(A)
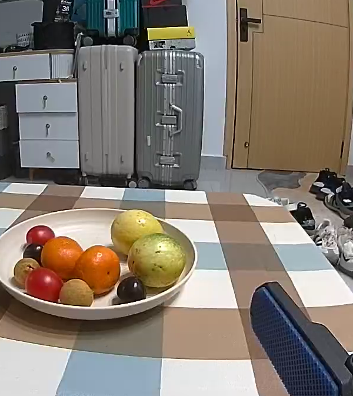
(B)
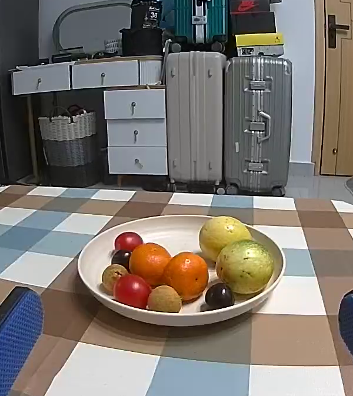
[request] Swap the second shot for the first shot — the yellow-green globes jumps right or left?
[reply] left
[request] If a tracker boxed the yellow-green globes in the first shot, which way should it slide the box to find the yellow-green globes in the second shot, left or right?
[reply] right
